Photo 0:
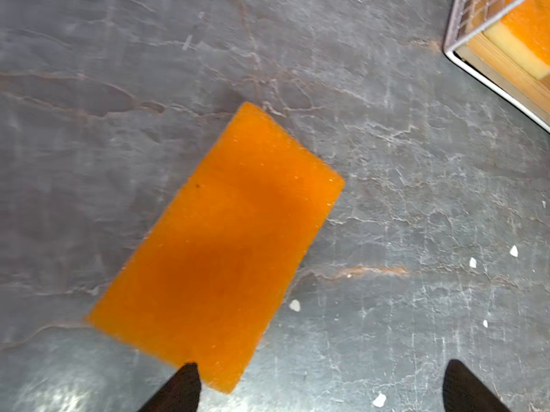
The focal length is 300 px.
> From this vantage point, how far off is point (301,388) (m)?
0.170 metres
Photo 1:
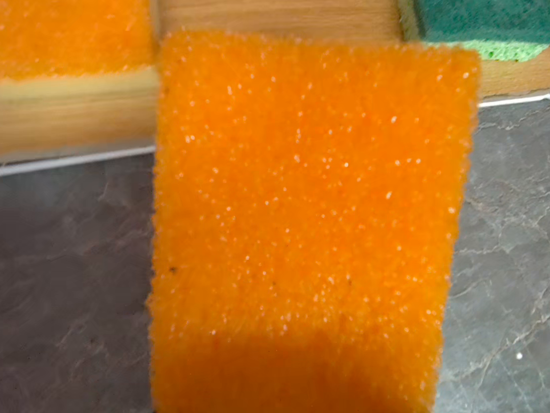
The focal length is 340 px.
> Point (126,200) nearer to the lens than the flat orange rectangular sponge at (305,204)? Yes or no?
no
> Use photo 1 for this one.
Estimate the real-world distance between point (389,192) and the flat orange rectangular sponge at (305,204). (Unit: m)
0.018 metres
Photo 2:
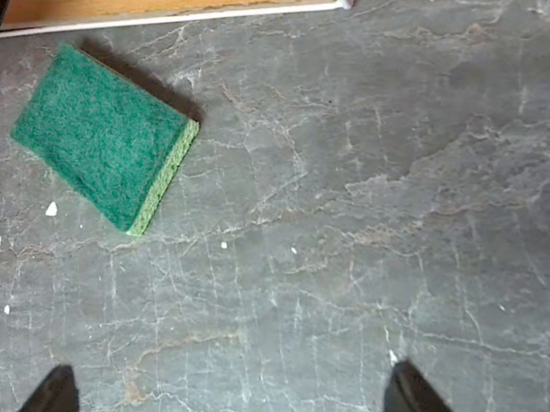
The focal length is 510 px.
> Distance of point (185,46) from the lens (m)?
0.306 metres
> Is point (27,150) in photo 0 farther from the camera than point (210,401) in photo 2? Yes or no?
no
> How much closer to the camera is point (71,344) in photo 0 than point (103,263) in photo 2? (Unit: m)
0.156 metres
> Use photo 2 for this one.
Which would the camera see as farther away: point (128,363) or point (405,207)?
point (128,363)
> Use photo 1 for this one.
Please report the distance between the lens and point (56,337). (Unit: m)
0.147 metres
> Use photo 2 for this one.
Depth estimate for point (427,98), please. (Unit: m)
0.250 metres
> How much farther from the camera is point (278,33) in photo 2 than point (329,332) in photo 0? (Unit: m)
0.106 metres
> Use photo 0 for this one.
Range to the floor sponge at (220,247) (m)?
0.148 metres
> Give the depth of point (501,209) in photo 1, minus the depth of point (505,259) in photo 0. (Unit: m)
-0.043 metres
